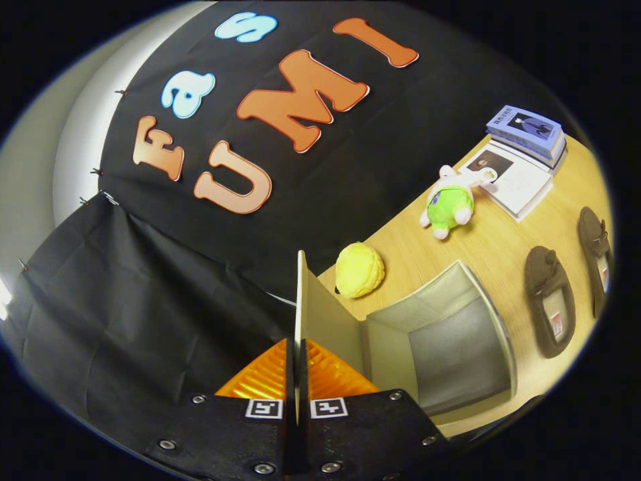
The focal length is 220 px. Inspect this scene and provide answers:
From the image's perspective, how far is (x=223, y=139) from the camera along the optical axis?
2.109 feet

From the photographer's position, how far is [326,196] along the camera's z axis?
2.591 ft

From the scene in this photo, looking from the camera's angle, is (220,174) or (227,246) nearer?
(220,174)

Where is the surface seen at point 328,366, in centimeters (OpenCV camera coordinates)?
(0.7, 7.9, 10.2)

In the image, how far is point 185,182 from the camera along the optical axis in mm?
751

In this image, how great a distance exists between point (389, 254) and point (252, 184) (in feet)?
1.838

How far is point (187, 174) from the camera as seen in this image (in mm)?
727

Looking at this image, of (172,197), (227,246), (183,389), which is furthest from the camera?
(227,246)

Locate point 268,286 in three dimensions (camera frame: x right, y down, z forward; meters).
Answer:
(-0.276, 0.279, 1.116)

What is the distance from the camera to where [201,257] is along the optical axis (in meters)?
0.935

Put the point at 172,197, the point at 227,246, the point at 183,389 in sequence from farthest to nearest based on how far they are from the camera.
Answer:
the point at 227,246 → the point at 172,197 → the point at 183,389

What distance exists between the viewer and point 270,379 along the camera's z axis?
0.283 ft

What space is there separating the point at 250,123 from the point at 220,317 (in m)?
0.896

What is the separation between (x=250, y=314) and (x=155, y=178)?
837 mm

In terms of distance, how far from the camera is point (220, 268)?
3.160 feet

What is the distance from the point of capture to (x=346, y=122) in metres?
0.605

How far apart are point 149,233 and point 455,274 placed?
3.897ft

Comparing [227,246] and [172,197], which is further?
[227,246]

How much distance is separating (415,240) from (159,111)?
1.066m

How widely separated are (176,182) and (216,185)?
0.198 meters

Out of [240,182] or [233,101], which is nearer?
[233,101]

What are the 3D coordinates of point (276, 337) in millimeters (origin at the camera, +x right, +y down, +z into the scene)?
(-190, 503, 891)

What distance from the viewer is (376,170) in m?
0.711
